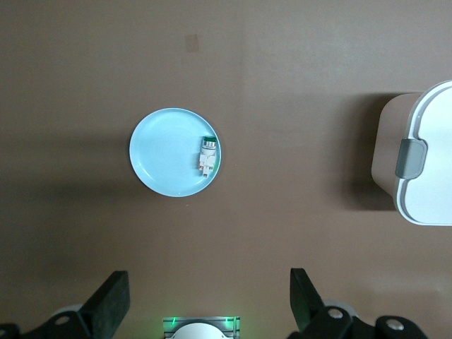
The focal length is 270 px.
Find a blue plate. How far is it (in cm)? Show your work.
Location: (167, 139)
Endpoints: (129, 152), (220, 152)
Size in pixels = 220 - 129 = 91 px
True size ≈ 18.6 cm
Depth = focal length * true size / size in pixels = 270 * 18.6 / 91 = 55.2 cm
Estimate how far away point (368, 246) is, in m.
0.650
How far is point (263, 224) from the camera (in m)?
0.627
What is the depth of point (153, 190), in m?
0.575
